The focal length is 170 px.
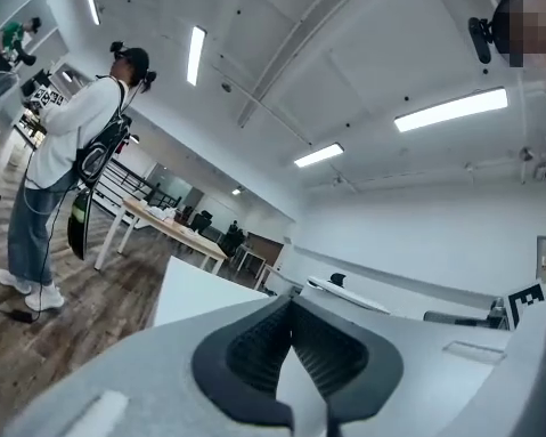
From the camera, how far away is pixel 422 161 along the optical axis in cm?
211.4

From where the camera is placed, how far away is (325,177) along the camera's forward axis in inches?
161.80

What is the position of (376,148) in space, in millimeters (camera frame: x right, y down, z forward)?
(1768, -1201, 2521)

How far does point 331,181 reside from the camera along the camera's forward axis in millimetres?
3827

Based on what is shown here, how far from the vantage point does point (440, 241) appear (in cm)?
176.7

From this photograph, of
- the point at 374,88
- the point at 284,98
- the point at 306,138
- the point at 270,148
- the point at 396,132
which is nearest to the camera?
the point at 374,88

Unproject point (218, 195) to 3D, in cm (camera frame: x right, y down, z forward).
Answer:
(-180.1, -74.3, 553.0)

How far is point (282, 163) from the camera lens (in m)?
4.505

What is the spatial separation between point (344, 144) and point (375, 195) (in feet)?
3.960

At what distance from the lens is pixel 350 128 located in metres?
2.508

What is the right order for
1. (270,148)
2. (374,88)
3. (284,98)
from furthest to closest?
(270,148), (284,98), (374,88)

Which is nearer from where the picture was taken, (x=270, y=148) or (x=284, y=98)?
(x=284, y=98)

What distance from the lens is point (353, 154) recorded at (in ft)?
9.719

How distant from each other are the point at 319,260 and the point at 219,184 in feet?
12.822

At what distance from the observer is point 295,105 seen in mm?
2702

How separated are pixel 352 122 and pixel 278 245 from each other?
3.936 metres

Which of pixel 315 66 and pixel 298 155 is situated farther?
pixel 298 155

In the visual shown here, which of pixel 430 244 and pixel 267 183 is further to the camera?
pixel 267 183

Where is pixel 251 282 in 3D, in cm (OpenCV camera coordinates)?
(-62.2, 179.7, 469.2)

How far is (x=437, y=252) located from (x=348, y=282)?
1559mm

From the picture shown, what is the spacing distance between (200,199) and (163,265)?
351.4 centimetres

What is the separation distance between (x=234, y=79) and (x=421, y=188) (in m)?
4.053

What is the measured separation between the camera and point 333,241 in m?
3.453
